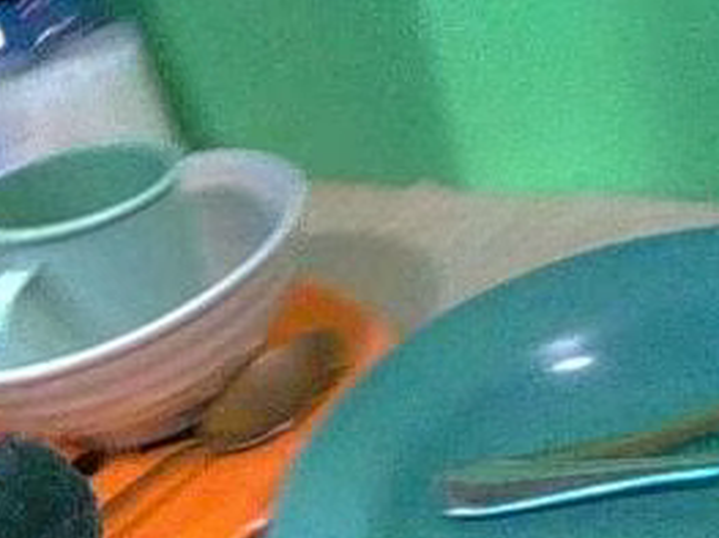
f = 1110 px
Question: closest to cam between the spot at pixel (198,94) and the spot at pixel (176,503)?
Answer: Looks like the spot at pixel (176,503).

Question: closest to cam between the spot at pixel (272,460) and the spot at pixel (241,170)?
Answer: Looks like the spot at pixel (272,460).

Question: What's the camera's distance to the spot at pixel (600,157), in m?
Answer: It's roughly 0.459 m from the lens.

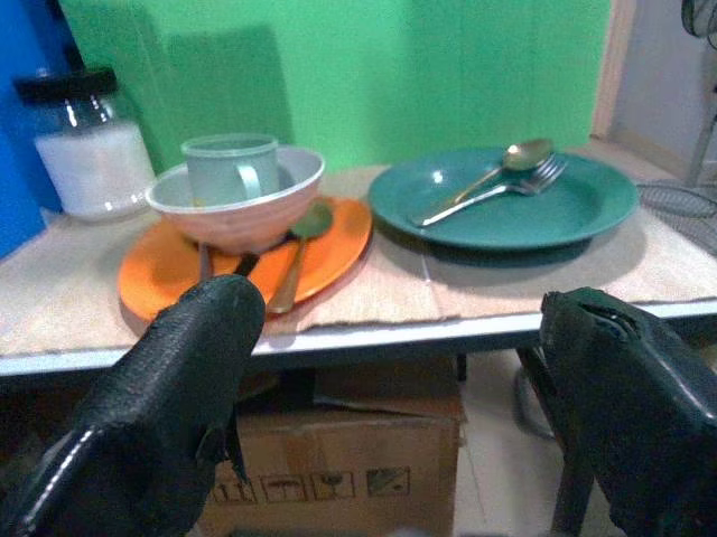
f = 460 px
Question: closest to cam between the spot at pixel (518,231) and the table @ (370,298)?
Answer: Looks like the table @ (370,298).

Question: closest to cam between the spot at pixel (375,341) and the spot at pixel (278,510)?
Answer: Looks like the spot at pixel (375,341).

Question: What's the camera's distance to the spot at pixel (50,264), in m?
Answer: It's roughly 0.431 m from the lens.

